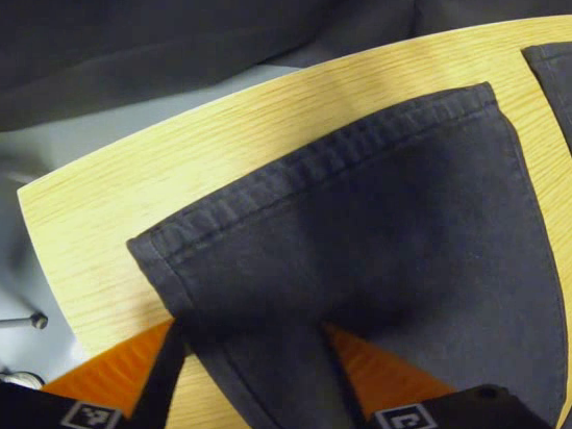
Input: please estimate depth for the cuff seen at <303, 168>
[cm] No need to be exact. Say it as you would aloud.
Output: fourteen centimetres
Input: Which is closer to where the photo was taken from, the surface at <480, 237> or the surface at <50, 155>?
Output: the surface at <480, 237>
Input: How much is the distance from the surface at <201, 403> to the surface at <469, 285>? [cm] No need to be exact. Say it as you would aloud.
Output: sixteen centimetres
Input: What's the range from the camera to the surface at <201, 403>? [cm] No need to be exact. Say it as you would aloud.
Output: fifteen centimetres
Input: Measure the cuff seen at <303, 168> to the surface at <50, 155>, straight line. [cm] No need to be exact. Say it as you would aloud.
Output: one hundred twenty centimetres
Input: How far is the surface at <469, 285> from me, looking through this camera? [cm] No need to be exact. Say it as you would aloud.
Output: fifteen centimetres
